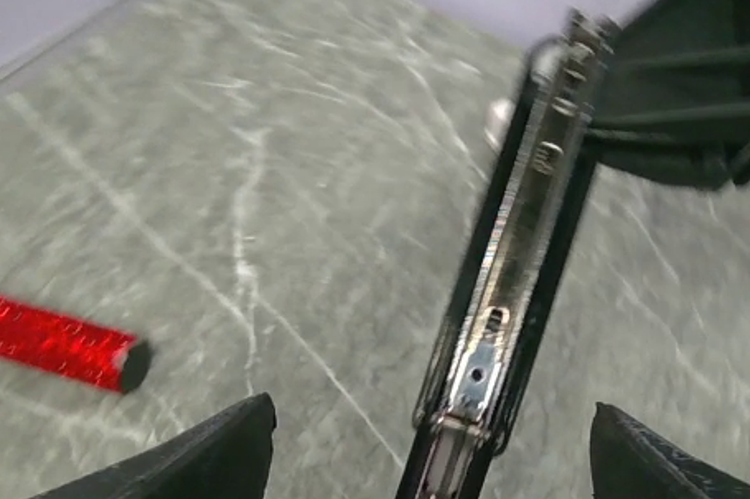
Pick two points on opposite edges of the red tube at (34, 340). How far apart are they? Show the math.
Actual size: about 3.6 cm
Endpoints: (27, 365), (43, 309)
Apparent size = sqrt((43 - 27)^2 + (365 - 309)^2) = 58 px
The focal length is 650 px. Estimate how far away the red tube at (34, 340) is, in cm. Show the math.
Distance = focal length * actual size / apparent size = 650 * 3.6 / 58 = 40.3 cm
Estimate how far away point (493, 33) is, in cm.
66.9
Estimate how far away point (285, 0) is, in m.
0.646
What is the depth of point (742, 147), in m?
0.228
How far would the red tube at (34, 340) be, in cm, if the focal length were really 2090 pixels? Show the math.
Distance = focal length * actual size / apparent size = 2090 * 3.6 / 58 = 129.7 cm
